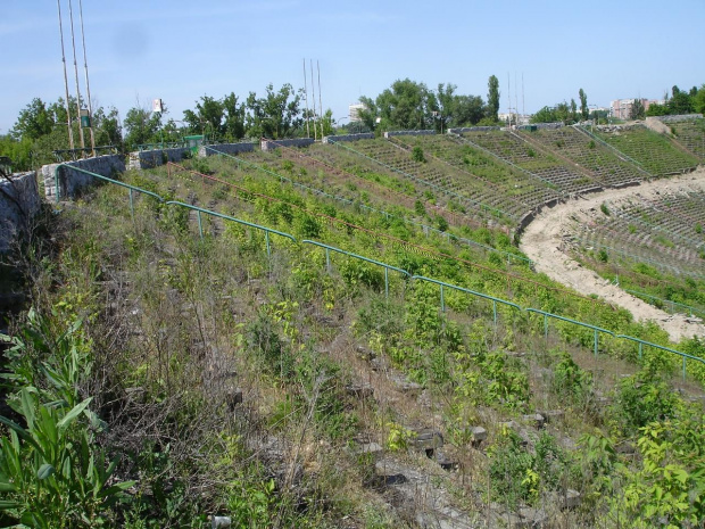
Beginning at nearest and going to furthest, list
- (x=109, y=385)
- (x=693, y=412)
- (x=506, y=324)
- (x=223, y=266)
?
(x=109, y=385) → (x=693, y=412) → (x=223, y=266) → (x=506, y=324)

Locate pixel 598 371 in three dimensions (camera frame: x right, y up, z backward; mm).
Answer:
(4259, -1849, -10883)

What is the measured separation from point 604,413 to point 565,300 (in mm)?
11426

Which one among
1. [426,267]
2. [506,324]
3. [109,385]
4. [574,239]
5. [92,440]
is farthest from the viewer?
[574,239]

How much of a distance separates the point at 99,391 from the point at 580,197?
45.4 metres

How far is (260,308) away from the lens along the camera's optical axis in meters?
7.95

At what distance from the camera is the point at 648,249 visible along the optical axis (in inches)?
1422

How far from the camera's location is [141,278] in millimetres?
7809

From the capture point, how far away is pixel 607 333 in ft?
45.3

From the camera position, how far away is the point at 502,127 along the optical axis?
206 ft

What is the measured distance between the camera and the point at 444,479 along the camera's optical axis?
5641 mm

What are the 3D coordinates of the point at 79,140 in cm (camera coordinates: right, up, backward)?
(-1371, 621, -3153)

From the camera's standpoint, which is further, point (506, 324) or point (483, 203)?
point (483, 203)

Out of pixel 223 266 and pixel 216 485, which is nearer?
pixel 216 485

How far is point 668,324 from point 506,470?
62.4 feet

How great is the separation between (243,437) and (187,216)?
26.9 ft

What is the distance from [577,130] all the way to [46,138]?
51.0m

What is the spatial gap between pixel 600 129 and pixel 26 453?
71.6m

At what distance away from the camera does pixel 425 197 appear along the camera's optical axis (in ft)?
114

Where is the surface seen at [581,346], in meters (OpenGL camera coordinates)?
(4.89, -1.75, -13.41)

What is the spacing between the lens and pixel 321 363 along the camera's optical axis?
6.64m

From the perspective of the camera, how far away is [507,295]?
1742 centimetres

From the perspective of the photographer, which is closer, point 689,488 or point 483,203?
point 689,488
